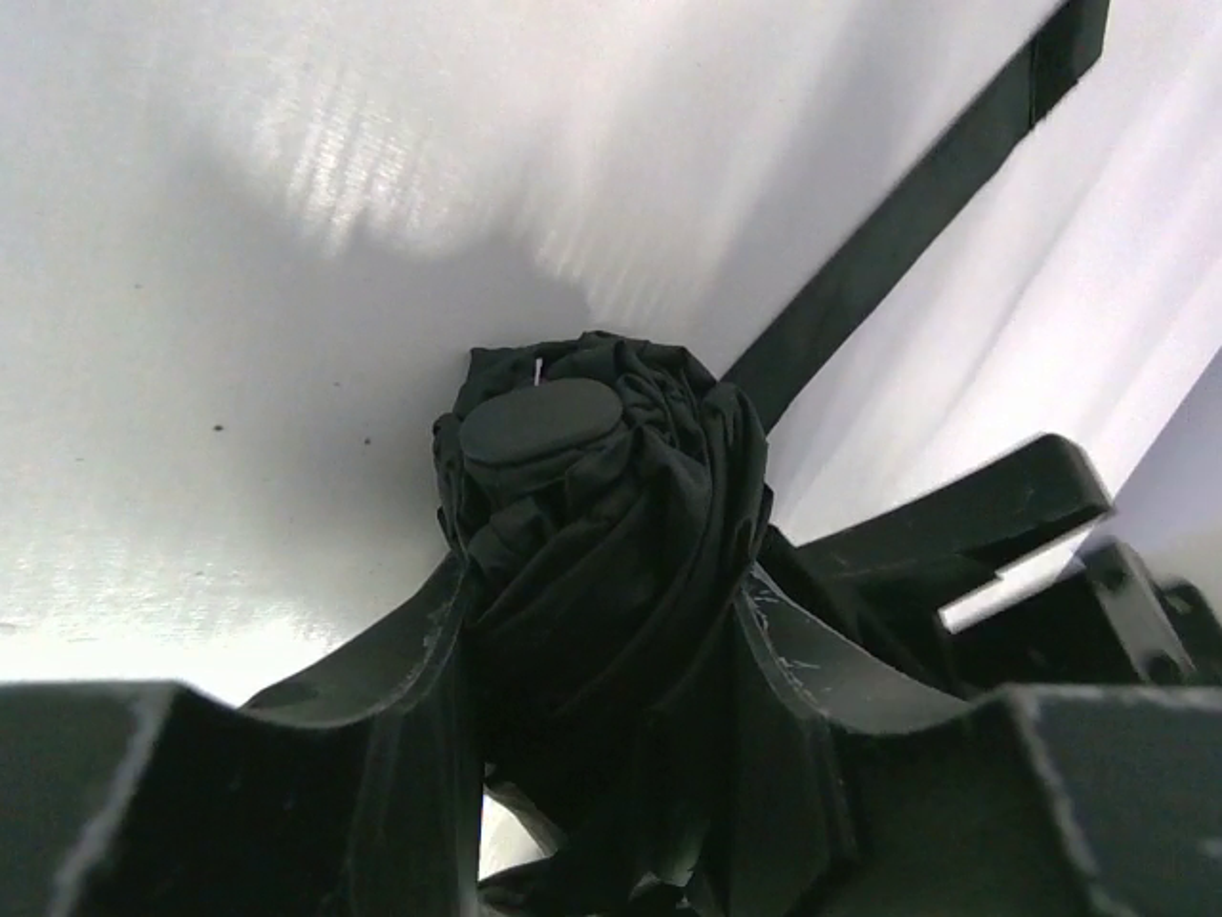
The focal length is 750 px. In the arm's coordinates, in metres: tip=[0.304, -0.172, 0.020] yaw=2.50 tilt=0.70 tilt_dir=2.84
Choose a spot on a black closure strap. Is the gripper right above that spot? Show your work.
Black closure strap: pixel (863, 272)
Spot straight below the gripper: (553, 504)
Error right in the image ≈ 0.098 m
Error up in the image ≈ 0.026 m
Image right, in the arm's axes = (cos(yaw), sin(yaw)) = (cos(2.50), sin(2.50)) = (-0.801, 0.598)
Image up, in the arm's axes = (-sin(yaw), cos(yaw)) = (-0.598, -0.801)
Move = error right · image right + error up · image up = 0.098 · (-0.801, 0.598) + 0.026 · (-0.598, -0.801) = (-0.094, 0.038) m
New position = tip + move = (0.304, -0.172) + (-0.094, 0.038) = (0.210, -0.134) m
Length of the move = √((-0.094)² + 0.038²) = 0.101 m
Lined up (within 0.02 m)? 0.101 ≥ 0.02, so no
